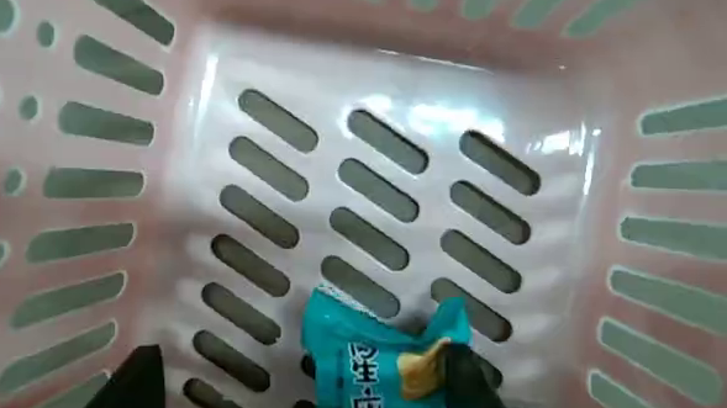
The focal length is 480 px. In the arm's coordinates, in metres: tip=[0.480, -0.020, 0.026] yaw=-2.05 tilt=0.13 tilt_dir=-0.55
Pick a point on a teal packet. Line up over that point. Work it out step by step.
Teal packet: at (379, 381)
Where the gripper would land: (308, 341)
Error right in the image ≈ 0.023 m
Error up in the image ≈ -0.010 m
Image right, in the arm's axes = (cos(yaw), sin(yaw)) = (cos(-2.05), sin(-2.05)) = (-0.461, -0.887)
Image up, in the arm's axes = (-sin(yaw), cos(yaw)) = (0.887, -0.461)
Move = error right * image right + error up * image up = 0.023 * (-0.461, -0.887) + (-0.010) * (0.887, -0.461) = (-0.019, -0.016) m
Goal = tip + move = (0.480, -0.020) + (-0.019, -0.016) = (0.461, -0.036) m
Distance to move = sqrt((-0.019)^2 + (-0.016)^2) = 0.025 m
Lined up to begin with (within 0.02 m)? 0.025 >= 0.02, so no
